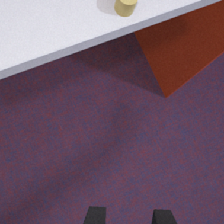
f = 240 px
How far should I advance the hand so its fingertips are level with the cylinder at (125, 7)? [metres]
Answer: 0.338
